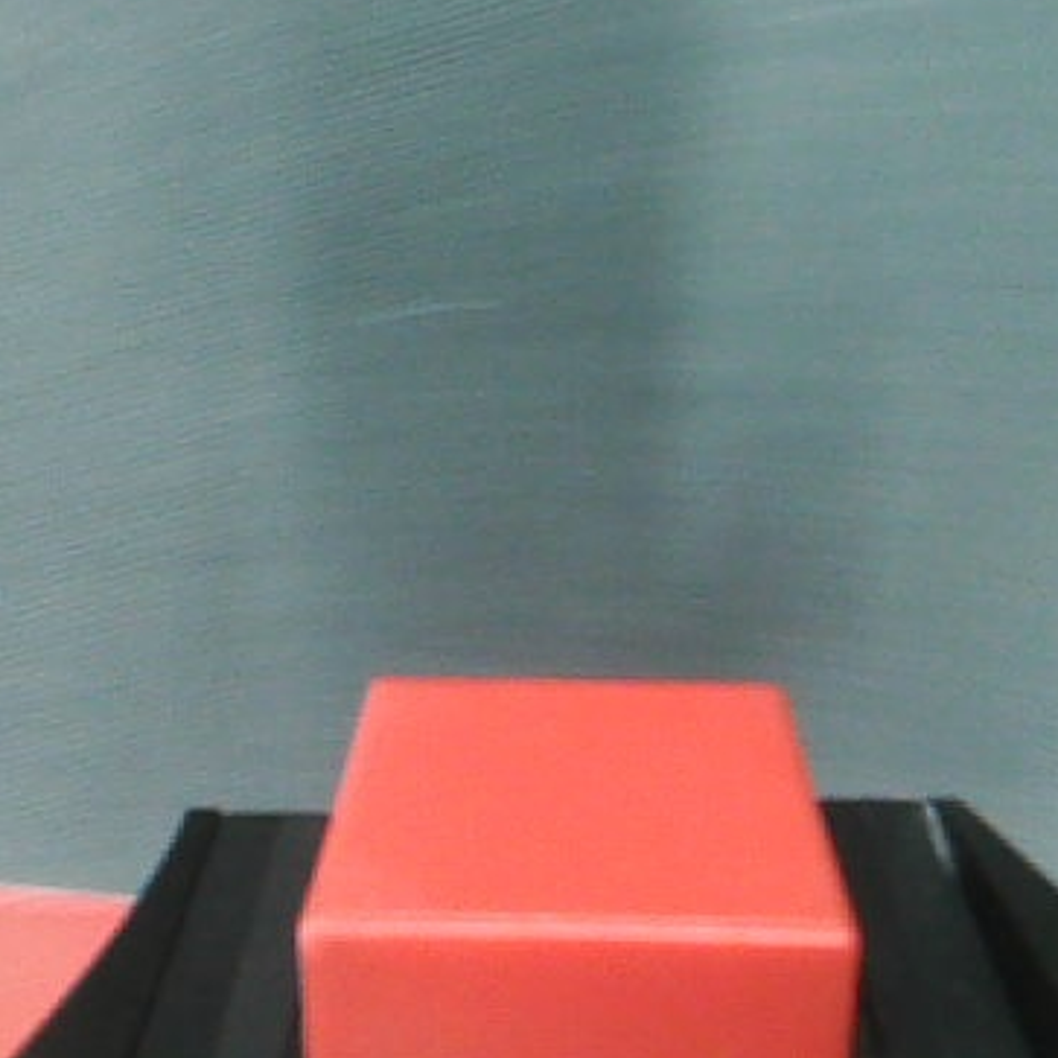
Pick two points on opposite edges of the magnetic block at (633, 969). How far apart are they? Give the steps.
Real size ≈ 3.4 cm
Opposite edges: (301, 969), (858, 969)
Size in the image = 858 − 301 = 557 px
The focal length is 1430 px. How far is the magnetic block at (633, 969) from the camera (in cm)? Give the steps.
Distance = focal length × real size ÷ size in the image = 1430 × 3.4 ÷ 557 = 8.7 cm
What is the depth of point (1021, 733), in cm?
20.3
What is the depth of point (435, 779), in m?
0.101
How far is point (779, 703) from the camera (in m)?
0.114
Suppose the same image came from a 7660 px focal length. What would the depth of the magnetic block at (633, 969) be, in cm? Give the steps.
Distance = focal length × real size ÷ size in the image = 7660 × 3.4 ÷ 557 = 46.8 cm
